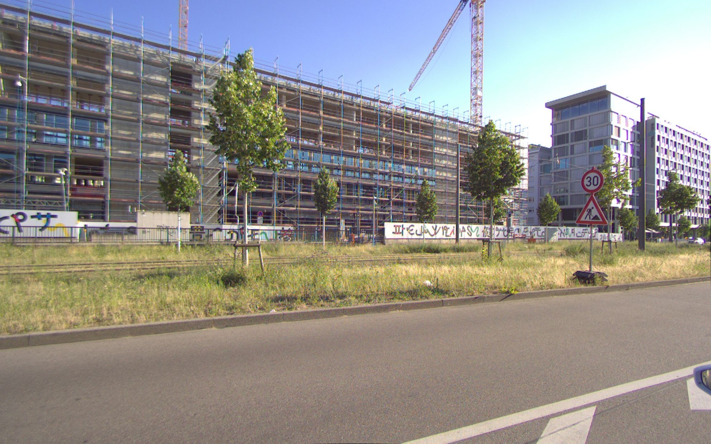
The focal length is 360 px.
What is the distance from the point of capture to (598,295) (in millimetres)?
8678

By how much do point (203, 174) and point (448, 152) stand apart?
39.4 m

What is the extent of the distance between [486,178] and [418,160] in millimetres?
44769

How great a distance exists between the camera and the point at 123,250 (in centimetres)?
2003

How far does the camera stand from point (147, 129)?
1537 inches

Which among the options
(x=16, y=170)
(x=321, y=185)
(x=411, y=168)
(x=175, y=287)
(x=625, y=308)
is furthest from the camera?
(x=411, y=168)

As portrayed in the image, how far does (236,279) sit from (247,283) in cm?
68

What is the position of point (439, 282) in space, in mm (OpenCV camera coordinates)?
(1922, 1306, 8642)

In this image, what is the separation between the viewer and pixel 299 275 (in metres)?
8.92

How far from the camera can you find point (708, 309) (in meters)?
6.80

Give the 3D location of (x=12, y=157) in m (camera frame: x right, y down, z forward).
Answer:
(-31.47, -5.93, 33.19)

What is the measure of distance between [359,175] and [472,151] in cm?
3905

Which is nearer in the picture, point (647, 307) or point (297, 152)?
point (647, 307)

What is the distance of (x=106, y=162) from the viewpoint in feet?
122

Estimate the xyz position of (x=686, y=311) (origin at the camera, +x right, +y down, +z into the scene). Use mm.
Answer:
(5915, 1503, 6583)

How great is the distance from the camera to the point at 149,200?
39.1 m

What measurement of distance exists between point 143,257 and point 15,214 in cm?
1968

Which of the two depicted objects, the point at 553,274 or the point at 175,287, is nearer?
the point at 175,287

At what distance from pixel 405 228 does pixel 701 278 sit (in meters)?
38.8

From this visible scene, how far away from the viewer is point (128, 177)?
120 feet

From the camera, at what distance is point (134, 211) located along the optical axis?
3355 cm

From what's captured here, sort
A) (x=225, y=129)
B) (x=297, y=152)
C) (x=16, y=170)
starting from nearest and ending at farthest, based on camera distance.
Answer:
(x=225, y=129), (x=16, y=170), (x=297, y=152)

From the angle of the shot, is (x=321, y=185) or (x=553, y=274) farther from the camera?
(x=321, y=185)
